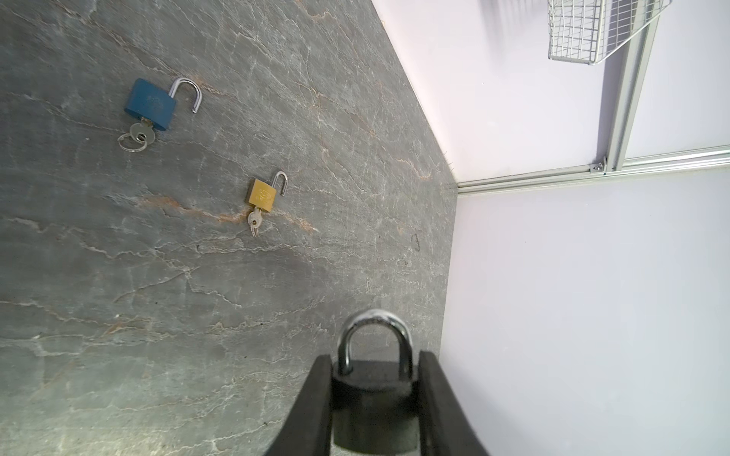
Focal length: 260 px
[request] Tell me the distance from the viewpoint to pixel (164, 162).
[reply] about 201 millimeters
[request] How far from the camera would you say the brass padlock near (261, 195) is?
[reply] about 257 millimeters
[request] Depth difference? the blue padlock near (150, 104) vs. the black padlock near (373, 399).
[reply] about 108 millimeters
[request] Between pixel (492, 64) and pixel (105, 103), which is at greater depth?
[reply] pixel (492, 64)
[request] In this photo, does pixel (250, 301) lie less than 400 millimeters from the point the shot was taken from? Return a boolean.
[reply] true
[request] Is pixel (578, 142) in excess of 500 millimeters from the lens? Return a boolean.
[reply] true
